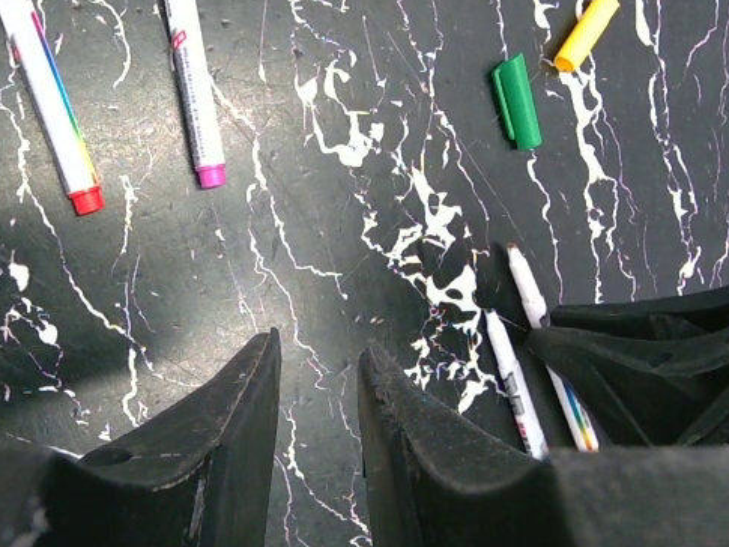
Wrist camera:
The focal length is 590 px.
Would the horizontal pixel coordinate of the centre be larger than that of the green cap @ (511, 84)? Answer in JSON.
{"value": "no"}
If the robot kept only the left half of the image, would the yellow cap @ (601, 8) still be visible? Answer in JSON.
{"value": "no"}
